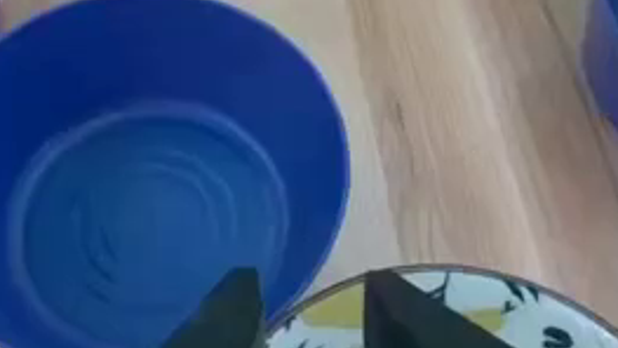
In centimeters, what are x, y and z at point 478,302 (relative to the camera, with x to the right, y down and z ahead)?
(3.9, 3.0, 18.5)

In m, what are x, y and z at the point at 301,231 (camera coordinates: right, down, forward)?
(-0.003, 0.017, 0.225)

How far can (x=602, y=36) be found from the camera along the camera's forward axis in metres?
0.244

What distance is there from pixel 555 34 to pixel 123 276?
0.583ft

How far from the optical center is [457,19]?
0.943 feet

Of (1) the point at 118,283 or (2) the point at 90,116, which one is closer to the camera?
(1) the point at 118,283

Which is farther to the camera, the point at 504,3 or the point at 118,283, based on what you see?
the point at 504,3

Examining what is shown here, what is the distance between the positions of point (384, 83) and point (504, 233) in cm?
6.6

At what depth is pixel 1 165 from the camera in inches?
9.23

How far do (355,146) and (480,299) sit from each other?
3.41 inches

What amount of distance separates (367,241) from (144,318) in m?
0.073

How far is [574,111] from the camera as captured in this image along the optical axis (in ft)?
0.888

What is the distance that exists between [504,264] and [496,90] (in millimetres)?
66

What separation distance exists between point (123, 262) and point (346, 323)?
0.268ft

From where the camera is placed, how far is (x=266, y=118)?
9.49 inches

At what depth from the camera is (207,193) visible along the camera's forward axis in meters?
0.244

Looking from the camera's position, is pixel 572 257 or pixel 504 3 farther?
pixel 504 3

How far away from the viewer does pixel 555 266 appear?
0.794ft

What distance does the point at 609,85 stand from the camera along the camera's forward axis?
253mm

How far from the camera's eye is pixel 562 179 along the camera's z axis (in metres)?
0.257

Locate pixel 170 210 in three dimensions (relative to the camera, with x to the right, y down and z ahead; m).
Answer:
(-0.044, 0.012, 0.240)

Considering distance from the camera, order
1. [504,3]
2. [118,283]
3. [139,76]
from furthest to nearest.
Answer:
[504,3], [139,76], [118,283]

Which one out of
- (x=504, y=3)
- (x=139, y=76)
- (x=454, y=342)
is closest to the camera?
(x=454, y=342)
